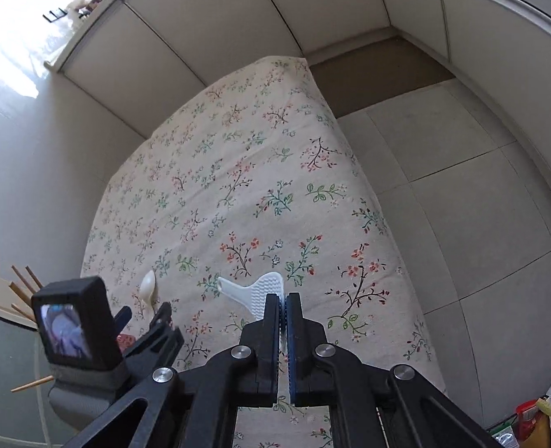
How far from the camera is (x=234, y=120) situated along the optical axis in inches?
16.16

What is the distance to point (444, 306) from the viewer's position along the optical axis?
15.84 inches

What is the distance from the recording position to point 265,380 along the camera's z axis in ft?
0.226

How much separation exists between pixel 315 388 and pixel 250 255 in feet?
0.703

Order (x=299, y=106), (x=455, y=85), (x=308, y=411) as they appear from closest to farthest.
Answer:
(x=308, y=411), (x=299, y=106), (x=455, y=85)

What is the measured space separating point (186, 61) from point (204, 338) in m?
0.951

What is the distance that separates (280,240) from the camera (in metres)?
0.265

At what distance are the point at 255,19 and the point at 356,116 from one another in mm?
515

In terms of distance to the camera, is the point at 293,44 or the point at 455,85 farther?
the point at 293,44

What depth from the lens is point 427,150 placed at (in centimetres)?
54.7

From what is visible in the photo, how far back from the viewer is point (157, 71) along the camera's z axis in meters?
0.780

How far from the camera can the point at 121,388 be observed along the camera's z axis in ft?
0.424

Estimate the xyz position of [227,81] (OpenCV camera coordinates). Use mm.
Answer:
(-104, -307, 476)

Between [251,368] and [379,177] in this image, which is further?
[379,177]

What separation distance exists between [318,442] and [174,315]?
23.2cm

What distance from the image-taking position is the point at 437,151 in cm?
53.2

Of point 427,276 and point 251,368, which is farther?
point 427,276

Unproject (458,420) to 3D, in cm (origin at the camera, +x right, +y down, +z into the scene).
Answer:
(4.7, 5.0, 3.7)

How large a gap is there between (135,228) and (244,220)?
0.271 m

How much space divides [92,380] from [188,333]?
6.11 inches

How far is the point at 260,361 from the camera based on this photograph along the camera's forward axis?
0.076 m

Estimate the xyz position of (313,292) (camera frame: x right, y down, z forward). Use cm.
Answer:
(3.5, 6.3, 22.6)

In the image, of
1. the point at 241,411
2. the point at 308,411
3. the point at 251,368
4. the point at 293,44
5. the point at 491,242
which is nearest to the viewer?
the point at 251,368
